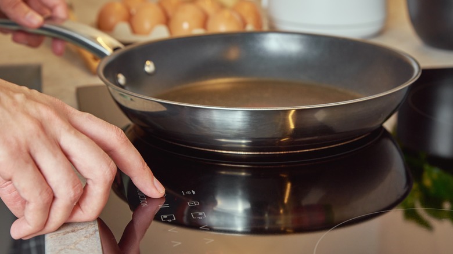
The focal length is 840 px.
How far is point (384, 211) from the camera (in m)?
0.601
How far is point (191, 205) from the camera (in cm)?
60.6
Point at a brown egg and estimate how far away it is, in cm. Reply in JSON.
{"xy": [187, 19], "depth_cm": 99.1}
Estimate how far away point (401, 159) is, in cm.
69.1
